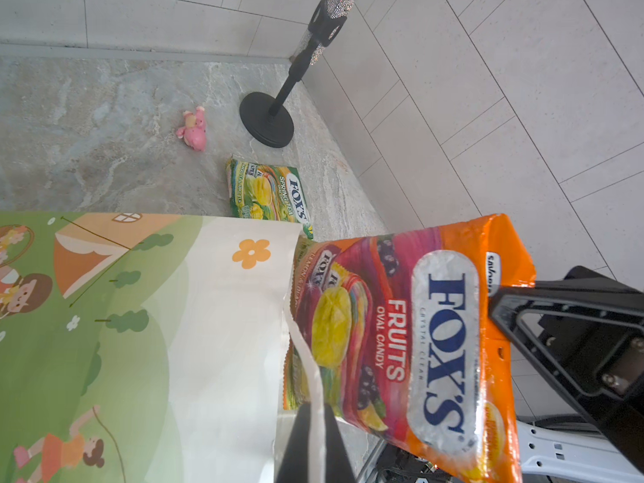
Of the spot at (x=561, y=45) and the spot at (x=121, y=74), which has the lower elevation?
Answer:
The spot at (x=121, y=74).
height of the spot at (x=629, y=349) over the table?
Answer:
36.8 centimetres.
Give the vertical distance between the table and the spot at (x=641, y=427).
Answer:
36.1 centimetres.
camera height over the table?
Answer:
40.3 centimetres.
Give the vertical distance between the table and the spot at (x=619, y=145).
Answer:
39.6 centimetres.
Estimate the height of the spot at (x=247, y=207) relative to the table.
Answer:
2.4 centimetres.
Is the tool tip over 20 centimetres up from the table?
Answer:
Yes.
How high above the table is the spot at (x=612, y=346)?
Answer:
36.3 centimetres.
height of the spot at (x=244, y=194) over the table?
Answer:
2.6 centimetres.
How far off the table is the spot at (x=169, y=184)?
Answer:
0.0 centimetres.
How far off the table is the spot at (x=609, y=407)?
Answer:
35.3 centimetres.
